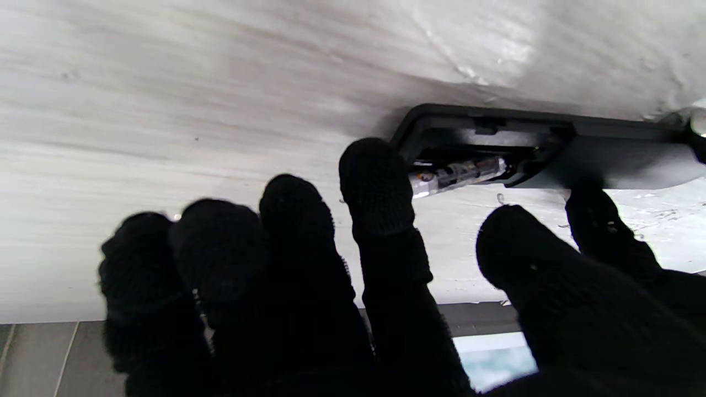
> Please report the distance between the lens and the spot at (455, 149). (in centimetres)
That's 10.2 cm.
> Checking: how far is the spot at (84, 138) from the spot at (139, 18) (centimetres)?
Close to 4.9 cm.
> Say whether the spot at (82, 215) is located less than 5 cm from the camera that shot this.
Nope
